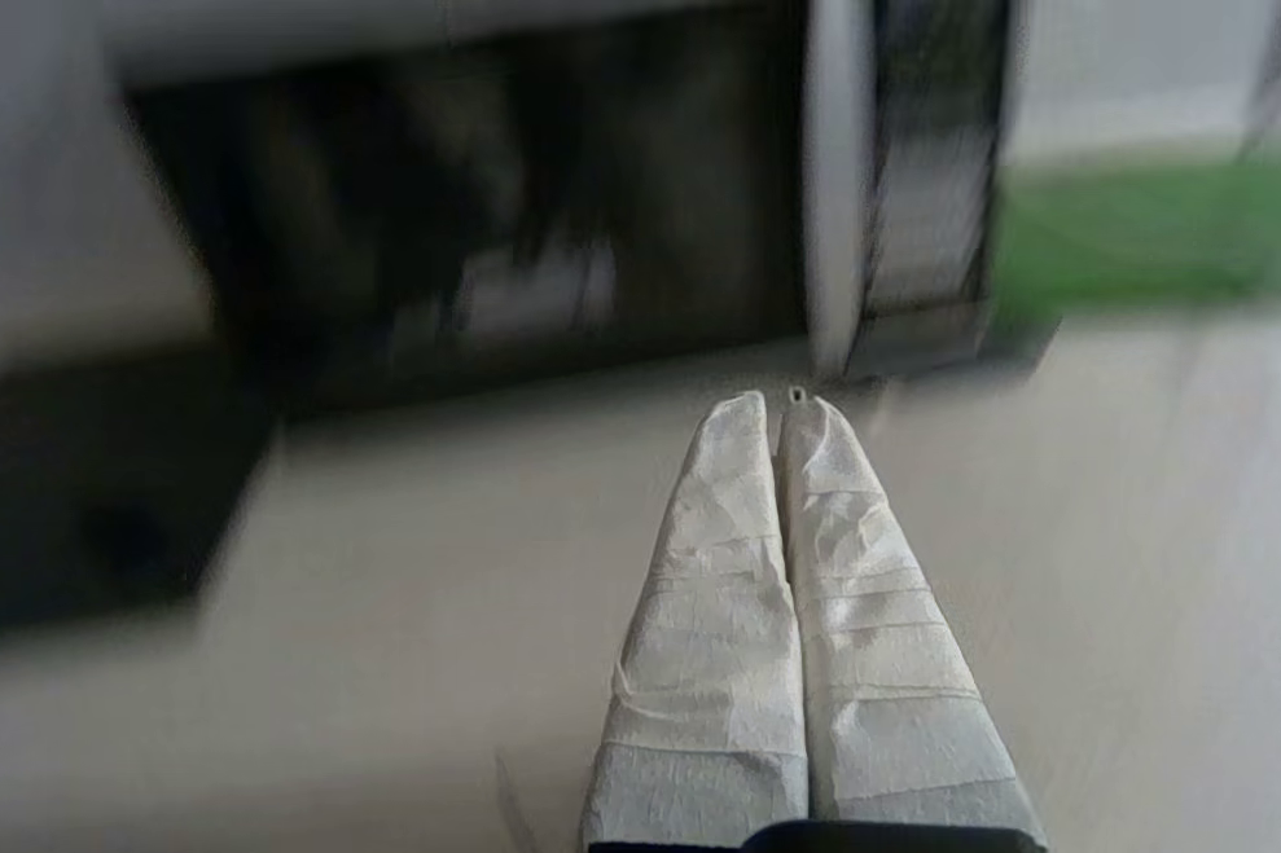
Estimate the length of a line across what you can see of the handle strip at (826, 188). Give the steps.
Real size: about 3.9 cm
Endpoints: (803, 188), (869, 188)
Size in pixels = 869 - 803 = 66 px
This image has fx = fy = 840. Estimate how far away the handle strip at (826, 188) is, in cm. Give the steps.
Depth = focal length * real size / size in pixels = 840 * 3.9 / 66 = 49.6 cm
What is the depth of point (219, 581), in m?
0.506
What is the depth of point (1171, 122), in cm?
85.2
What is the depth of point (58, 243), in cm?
80.4
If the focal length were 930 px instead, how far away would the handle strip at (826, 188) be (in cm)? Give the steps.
Depth = focal length * real size / size in pixels = 930 * 3.9 / 66 = 55.0 cm
